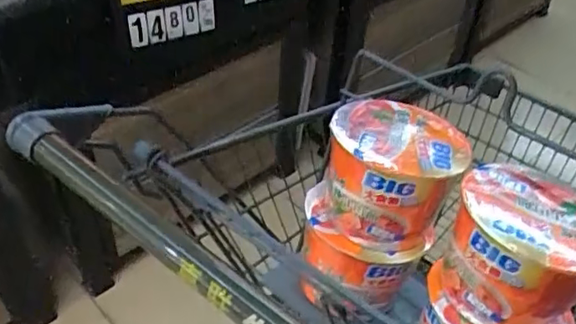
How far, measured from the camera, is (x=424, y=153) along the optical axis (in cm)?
57.7

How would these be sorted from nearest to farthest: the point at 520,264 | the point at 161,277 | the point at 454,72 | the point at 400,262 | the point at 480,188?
the point at 520,264 → the point at 480,188 → the point at 400,262 → the point at 454,72 → the point at 161,277

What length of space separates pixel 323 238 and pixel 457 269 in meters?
0.141

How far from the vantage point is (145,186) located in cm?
58.4

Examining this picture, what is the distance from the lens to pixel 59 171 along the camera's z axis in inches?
17.90

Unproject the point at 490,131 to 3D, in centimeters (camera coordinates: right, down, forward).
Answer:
(38.4, -5.7, 109.3)

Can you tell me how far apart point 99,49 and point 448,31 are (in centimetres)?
141.1

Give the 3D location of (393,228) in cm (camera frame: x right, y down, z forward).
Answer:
(10.6, 6.7, 58.1)

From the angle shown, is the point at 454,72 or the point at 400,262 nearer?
the point at 400,262

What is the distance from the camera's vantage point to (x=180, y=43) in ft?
3.458

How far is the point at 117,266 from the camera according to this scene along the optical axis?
4.679ft

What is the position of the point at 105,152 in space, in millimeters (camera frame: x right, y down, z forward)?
(-176, -9, 565)

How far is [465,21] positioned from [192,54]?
138.3 cm

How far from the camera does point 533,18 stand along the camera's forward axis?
8.532 ft

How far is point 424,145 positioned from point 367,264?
0.446 feet

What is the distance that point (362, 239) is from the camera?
1.959 ft

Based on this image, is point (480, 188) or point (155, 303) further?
point (155, 303)

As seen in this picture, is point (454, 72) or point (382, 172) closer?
point (382, 172)

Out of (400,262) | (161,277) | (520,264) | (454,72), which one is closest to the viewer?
(520,264)

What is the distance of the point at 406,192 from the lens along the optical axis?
54.9 centimetres

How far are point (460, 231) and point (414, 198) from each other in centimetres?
5.2

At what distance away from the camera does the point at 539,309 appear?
507 millimetres

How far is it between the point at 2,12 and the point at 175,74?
31.3 centimetres
